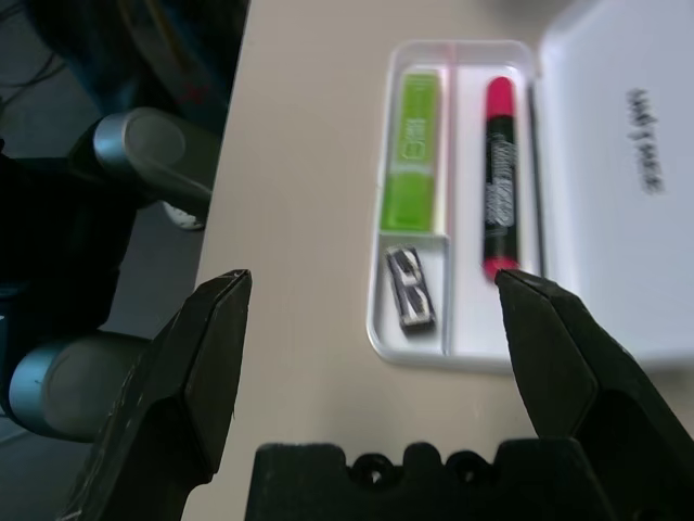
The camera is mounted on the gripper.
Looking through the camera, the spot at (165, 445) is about 7.6 centimetres away.
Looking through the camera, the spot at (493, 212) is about 21.5 centimetres away.
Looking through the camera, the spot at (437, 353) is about 19.8 centimetres away.
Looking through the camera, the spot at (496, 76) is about 25.8 centimetres away.
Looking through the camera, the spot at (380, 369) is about 20.5 centimetres away.
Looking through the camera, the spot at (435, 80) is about 25.7 centimetres away.
